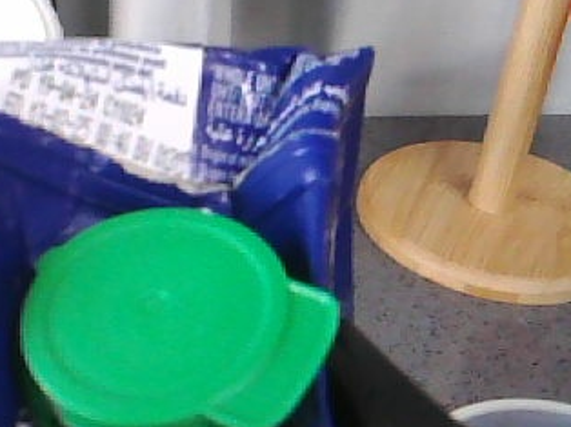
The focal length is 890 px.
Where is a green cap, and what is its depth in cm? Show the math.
Pixel: (171, 333)
Edge pixels: (22, 330), (335, 330)
Size in the image = 335 - 22 = 313 px
True size ≈ 3.2 cm
Distance from the camera = focal length × true size / size in the image = 890 × 3.2 / 313 = 9.1 cm
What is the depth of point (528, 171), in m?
0.486
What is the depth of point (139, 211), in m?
0.104
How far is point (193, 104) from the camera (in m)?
0.107
